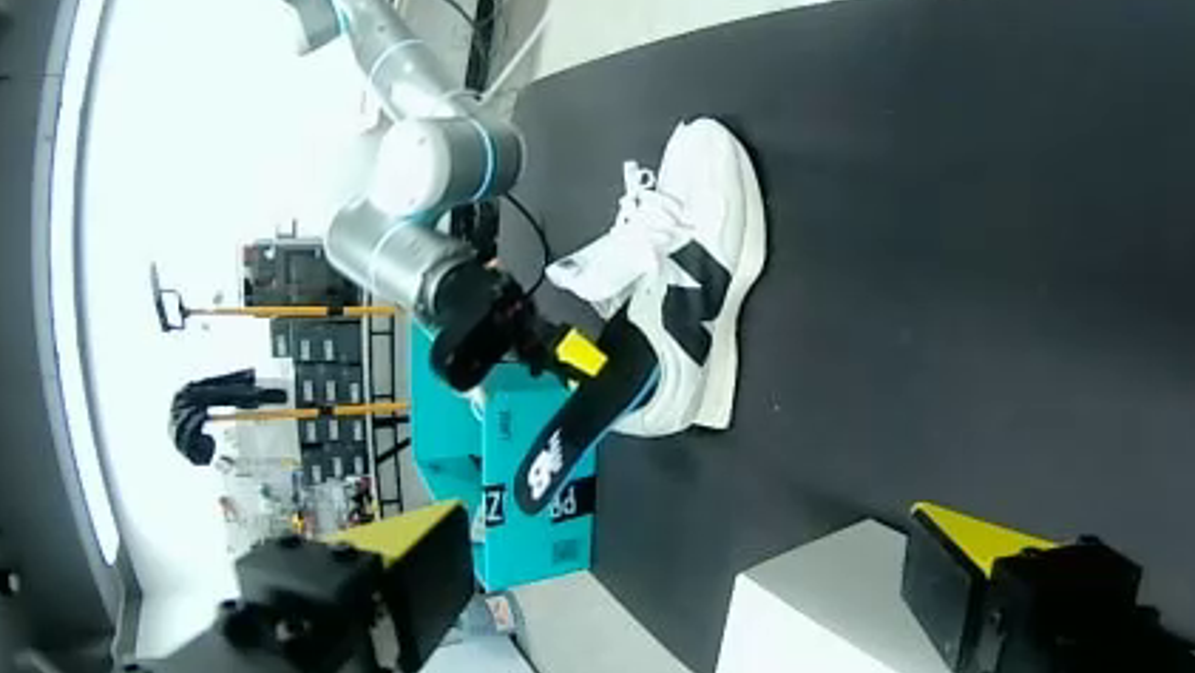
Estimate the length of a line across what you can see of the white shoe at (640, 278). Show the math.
Real size ≈ 17.0 cm
Endpoints: (552, 278), (756, 278)
Apparent size = 756 - 552 = 204 px
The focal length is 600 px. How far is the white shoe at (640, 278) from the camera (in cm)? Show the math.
Distance = focal length · real size / apparent size = 600 · 17.0 / 204 = 50.0 cm
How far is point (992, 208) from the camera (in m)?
0.350
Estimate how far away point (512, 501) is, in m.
0.680
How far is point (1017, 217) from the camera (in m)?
0.336
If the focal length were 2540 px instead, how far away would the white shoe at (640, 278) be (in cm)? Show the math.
Distance = focal length · real size / apparent size = 2540 · 17.0 / 204 = 211.7 cm
